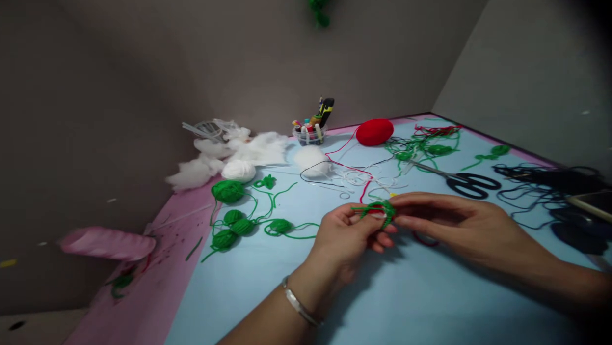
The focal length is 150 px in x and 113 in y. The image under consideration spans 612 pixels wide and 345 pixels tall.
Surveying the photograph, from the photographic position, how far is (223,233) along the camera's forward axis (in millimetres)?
249

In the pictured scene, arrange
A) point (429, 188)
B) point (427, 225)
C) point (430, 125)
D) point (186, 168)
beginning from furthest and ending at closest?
point (430, 125) → point (186, 168) → point (429, 188) → point (427, 225)

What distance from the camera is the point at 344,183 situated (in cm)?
33.5

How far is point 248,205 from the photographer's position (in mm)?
319

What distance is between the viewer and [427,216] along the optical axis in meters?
0.214

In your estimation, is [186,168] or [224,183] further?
[186,168]

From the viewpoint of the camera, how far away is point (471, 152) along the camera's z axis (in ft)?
1.210

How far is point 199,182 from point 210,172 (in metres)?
0.045

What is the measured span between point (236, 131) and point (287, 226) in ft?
1.254

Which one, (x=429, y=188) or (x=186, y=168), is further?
(x=186, y=168)

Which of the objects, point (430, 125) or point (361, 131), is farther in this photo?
point (430, 125)

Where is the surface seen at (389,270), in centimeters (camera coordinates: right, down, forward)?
(10.1, 16.1, 20.5)

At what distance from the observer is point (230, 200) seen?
0.306 m

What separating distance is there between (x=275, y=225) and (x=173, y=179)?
311 millimetres

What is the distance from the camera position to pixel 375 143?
1.377 feet

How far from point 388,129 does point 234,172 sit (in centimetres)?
39.1

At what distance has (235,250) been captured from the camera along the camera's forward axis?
0.245m

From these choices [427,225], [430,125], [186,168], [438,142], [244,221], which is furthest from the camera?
[430,125]

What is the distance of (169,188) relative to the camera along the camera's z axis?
0.358 m

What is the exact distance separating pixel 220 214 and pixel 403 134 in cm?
53.6

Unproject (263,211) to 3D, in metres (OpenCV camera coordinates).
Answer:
(-0.088, 0.105, 0.303)

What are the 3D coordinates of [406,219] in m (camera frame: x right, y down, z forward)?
(0.110, 0.070, 0.187)

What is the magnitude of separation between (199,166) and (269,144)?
0.203 m
